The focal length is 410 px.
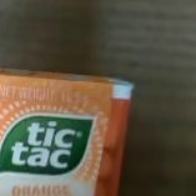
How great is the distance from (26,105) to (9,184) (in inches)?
0.63

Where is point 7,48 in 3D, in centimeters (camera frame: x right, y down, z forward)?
(-2.3, -1.3, 9.9)

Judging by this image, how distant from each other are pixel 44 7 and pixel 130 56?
0.026 meters

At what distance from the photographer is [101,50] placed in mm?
105

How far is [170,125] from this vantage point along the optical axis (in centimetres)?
11.4

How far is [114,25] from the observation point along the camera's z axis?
0.105 meters

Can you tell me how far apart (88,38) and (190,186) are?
49 mm

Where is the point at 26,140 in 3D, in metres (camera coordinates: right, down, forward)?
(-0.014, 0.008, 0.078)

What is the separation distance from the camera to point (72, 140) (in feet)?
0.265

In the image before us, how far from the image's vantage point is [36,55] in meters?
0.102

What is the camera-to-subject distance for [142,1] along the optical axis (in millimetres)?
106

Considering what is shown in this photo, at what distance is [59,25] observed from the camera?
0.101m

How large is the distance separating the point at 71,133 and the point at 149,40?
0.039m

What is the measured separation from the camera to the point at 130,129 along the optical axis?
111 millimetres
